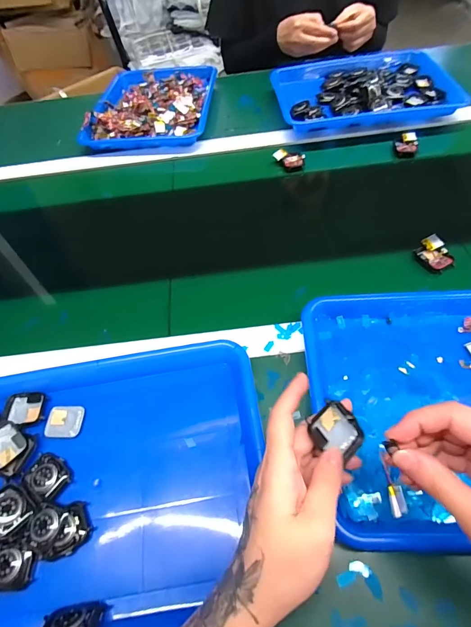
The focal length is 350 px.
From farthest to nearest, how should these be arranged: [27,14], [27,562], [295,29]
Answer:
[27,14]
[295,29]
[27,562]

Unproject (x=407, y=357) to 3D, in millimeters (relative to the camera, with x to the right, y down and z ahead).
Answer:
(190, 49, 391)

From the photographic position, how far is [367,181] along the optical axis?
5.136ft

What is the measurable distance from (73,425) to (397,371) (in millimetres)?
353

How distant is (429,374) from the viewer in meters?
0.378

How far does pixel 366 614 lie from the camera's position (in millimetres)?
280

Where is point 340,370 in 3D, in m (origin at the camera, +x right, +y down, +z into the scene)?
(0.116, 0.063, 0.391)

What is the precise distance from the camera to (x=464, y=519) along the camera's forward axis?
21.0 centimetres

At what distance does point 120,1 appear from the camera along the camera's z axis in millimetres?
1228

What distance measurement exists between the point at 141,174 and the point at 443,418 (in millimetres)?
607

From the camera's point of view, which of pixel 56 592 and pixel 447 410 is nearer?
pixel 447 410

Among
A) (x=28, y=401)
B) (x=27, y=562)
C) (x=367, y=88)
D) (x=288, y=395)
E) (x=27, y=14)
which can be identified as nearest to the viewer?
(x=288, y=395)

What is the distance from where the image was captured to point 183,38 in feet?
3.982

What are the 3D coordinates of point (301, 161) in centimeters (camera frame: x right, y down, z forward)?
(11.3, -26.3, 61.2)

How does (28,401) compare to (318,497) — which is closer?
(318,497)

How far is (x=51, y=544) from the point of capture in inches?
12.22

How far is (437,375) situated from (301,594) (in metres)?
0.262

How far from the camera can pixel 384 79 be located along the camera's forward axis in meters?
0.704

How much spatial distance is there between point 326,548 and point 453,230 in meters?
1.507

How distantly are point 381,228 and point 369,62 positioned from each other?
3.195 feet

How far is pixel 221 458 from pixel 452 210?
1446mm

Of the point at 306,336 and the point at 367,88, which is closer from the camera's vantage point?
the point at 306,336

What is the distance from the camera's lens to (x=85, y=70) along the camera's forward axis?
1555 mm
